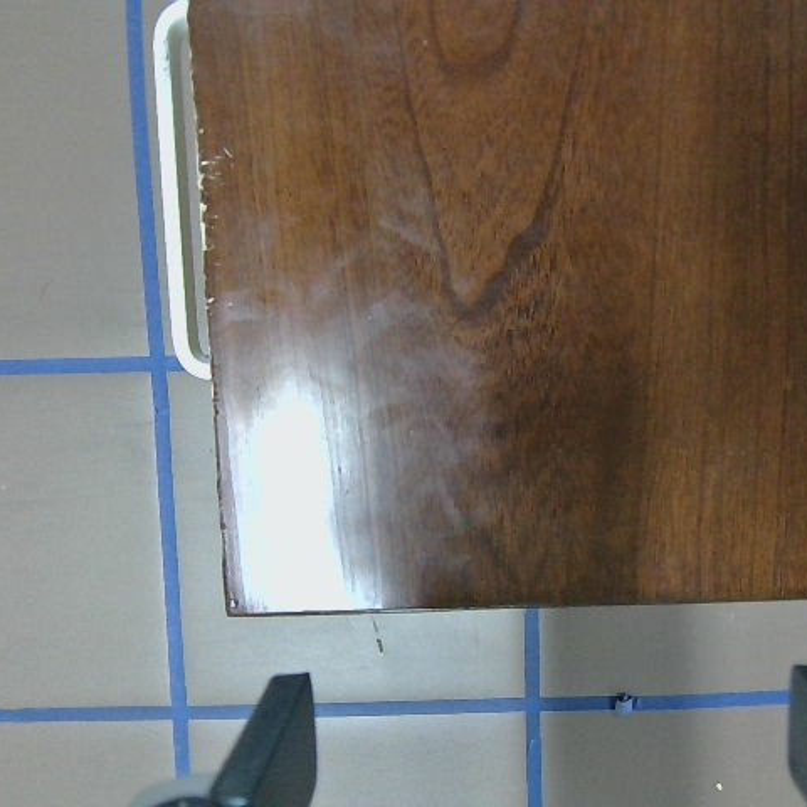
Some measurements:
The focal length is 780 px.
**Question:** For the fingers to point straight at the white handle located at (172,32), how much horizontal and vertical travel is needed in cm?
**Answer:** Move the gripper 16.6 centimetres to the left and 21.3 centimetres up.

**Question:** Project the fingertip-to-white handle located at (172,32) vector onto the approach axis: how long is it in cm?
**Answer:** Close to 24.1 centimetres.

